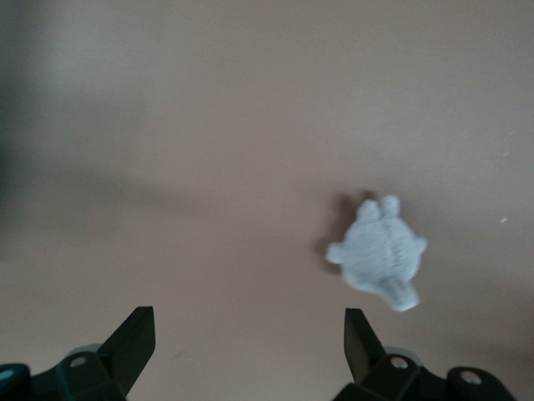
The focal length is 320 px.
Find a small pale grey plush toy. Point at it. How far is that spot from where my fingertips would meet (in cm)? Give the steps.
Where the fingertips would meet: at (249, 326), depth ~ 16.4 cm
Small pale grey plush toy: at (379, 254), depth ~ 35.6 cm
Ahead = object depth - fingertip depth = 35.6 - 16.4 = 19.2 cm
Right of the fingertips ~ 13.1 cm
Down from the fingertips ~ -0.7 cm
Total distance = sqrt(ahead**2 + right**2 + down**2) = sqrt(19.2**2 + 13.1**2 + (-0.7)**2) = 23.3 cm
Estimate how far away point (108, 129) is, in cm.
35.7
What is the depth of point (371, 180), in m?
0.388
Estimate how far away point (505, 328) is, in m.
0.449
